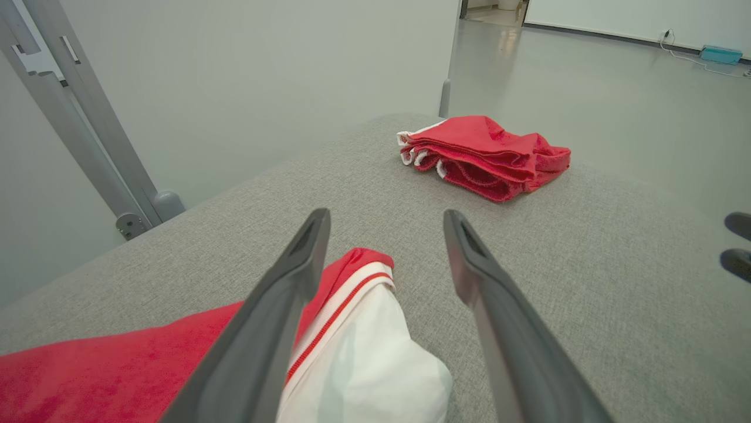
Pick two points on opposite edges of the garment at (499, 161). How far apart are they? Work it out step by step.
Actual span ≈ 17.4 cm
Opposite edges: (405, 131), (552, 179)
Span in the image = √((552 − 405)² + (179 − 131)²) = 155 px
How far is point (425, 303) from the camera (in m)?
0.198
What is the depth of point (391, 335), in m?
0.153
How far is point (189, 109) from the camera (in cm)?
49.8
